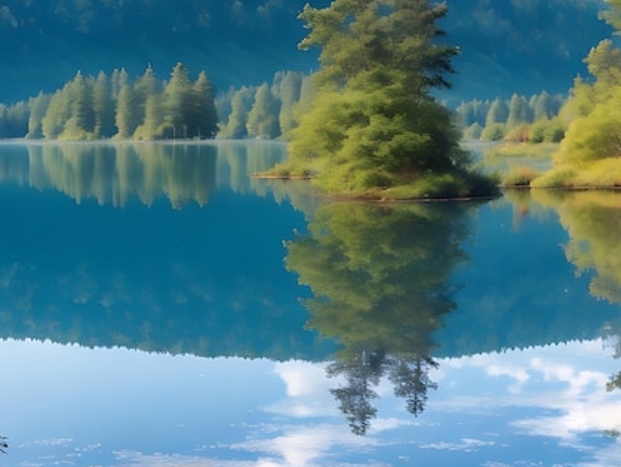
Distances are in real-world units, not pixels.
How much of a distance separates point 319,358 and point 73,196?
1379 inches

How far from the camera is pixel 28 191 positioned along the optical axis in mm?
51724

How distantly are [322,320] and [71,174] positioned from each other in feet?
168

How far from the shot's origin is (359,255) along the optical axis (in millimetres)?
25580

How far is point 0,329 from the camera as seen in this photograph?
17.5m

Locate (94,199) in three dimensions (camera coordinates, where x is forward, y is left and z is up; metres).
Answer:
(46.22, 9.37, 1.48)

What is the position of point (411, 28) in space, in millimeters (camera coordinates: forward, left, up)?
(45658, -4282, 8698)

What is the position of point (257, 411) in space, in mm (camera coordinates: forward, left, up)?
(12044, 599, -1994)

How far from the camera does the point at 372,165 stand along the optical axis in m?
43.4

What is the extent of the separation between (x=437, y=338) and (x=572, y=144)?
3853 cm

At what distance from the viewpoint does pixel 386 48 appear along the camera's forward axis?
148ft

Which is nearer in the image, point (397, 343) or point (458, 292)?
point (397, 343)

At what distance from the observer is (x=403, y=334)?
16282mm

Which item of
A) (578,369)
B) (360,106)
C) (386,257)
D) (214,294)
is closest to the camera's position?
(578,369)

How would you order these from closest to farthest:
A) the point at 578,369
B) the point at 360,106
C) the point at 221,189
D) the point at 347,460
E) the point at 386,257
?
1. the point at 347,460
2. the point at 578,369
3. the point at 386,257
4. the point at 360,106
5. the point at 221,189

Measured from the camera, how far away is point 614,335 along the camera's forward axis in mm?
16131

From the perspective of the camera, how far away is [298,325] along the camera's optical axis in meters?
17.4

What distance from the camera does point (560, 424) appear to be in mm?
11373

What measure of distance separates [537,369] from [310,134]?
105 feet

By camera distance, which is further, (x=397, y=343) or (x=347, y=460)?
(x=397, y=343)

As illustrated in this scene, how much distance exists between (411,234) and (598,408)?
1827 centimetres

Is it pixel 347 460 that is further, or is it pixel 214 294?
pixel 214 294

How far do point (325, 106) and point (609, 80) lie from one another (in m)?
30.2
